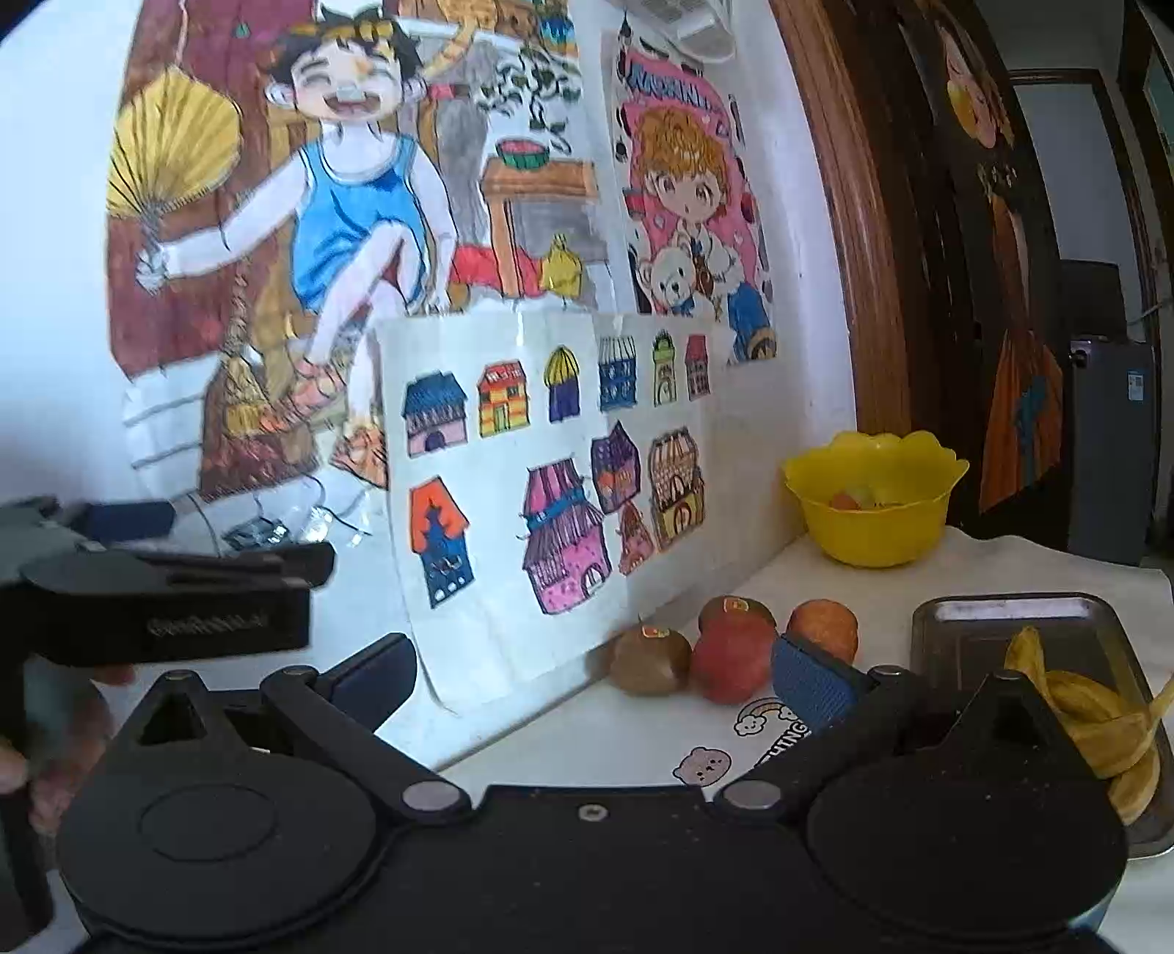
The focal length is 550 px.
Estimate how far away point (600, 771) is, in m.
0.340
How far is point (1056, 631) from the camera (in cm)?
34.6
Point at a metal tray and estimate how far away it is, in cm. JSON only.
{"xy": [1013, 617], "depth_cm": 38.7}
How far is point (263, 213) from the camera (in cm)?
23.8
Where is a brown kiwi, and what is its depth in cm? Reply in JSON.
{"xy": [650, 661], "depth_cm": 40.5}
